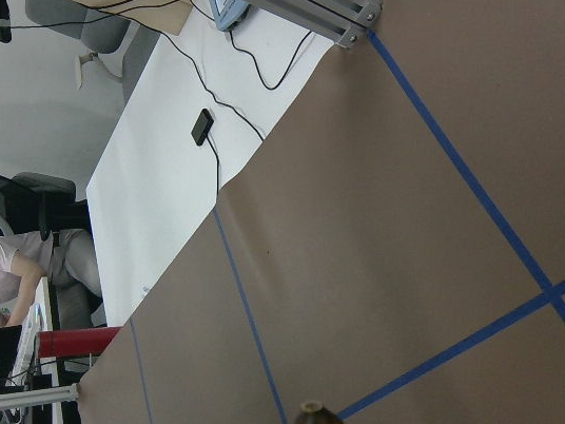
**I'm trying to tell which is farther from the camera, the point at (362, 107) or the point at (508, 115).**
That's the point at (362, 107).

**Let me know the depth of the point at (327, 90). Give it in m.**
That's 0.643 m.

**Estimate the camera's range to the point at (39, 293). Give it in m.**
The depth is 2.124 m.

**need distance the point at (20, 328) to the point at (244, 38)
Give it in m.**
Straight line: 1.577 m.

**Which is more close to camera, the point at (450, 343) or the point at (20, 328)?**
The point at (450, 343) is nearer.

